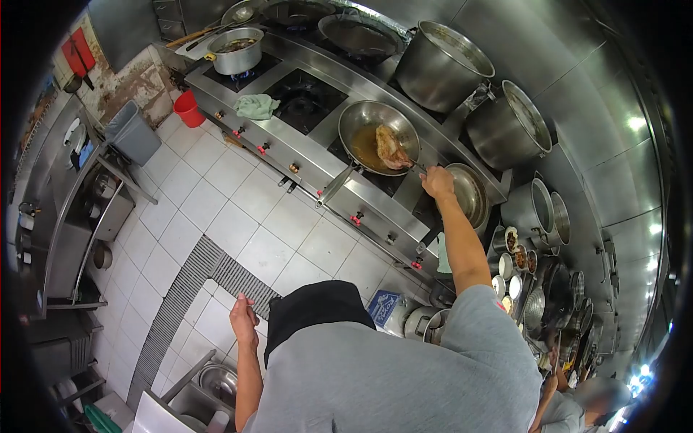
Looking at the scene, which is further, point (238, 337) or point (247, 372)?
point (238, 337)

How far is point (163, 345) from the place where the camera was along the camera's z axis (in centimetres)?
106.1

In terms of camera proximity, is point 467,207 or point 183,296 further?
point 183,296

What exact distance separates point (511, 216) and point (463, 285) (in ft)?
2.442

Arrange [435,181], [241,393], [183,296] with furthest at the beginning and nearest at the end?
[183,296] → [435,181] → [241,393]

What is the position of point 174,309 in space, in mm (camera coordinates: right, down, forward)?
(-1227, 596, 1156)

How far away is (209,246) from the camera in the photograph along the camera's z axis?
132.3 centimetres

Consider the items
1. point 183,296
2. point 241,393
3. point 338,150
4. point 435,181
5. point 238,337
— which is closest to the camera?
point 241,393

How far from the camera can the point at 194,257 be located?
4.195ft

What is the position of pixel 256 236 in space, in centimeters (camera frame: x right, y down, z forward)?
(-59.9, 6.8, 140.7)

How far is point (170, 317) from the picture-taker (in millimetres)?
1120

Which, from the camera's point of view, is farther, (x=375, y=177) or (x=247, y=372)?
(x=375, y=177)

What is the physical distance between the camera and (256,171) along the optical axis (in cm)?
146.4

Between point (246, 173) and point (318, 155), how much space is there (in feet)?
2.910

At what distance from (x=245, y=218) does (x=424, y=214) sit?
3.761ft

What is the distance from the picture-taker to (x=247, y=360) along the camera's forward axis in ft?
1.314

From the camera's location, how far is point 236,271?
1348 mm

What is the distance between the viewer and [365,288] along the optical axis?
1.491 metres

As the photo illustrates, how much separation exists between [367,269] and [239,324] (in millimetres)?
1160

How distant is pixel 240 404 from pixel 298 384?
0.238 m

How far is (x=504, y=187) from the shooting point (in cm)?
86.0

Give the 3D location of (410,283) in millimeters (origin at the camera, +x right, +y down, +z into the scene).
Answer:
(492, 440, 1611)

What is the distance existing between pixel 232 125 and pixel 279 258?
2.925 ft
